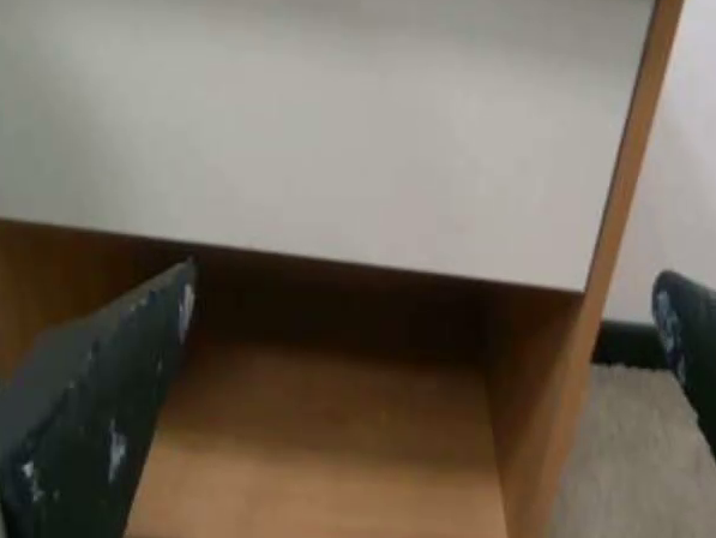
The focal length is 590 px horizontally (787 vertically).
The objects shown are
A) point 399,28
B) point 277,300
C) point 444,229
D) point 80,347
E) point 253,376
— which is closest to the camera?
point 80,347

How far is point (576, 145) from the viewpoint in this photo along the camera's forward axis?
30.8 cm

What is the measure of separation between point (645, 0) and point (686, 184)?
43.9 cm

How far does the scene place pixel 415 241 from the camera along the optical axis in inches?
13.20

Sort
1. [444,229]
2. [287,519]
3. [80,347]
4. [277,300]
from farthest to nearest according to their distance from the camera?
[277,300]
[287,519]
[444,229]
[80,347]

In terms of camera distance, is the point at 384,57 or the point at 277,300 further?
the point at 277,300

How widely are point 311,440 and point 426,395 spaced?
12.3 cm

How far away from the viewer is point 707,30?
58.2cm

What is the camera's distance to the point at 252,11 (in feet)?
0.953

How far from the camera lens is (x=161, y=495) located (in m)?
0.476

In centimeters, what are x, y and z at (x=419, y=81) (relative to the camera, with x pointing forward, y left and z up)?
(29.9, -3.1, 7.2)

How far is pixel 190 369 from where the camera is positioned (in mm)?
577

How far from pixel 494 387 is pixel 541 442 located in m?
0.149

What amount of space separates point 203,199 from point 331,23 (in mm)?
106

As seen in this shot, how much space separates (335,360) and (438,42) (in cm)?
35.4

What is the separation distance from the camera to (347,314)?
65.7 centimetres

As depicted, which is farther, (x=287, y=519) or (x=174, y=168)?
(x=287, y=519)

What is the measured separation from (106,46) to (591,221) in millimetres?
270

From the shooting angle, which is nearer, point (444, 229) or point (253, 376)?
point (444, 229)

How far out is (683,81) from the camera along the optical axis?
60.3 cm

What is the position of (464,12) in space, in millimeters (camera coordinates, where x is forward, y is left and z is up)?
(284, -52, 94)

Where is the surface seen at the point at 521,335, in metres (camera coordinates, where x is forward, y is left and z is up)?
(0.479, -0.135, -0.041)

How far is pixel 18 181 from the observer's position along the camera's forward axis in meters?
0.337
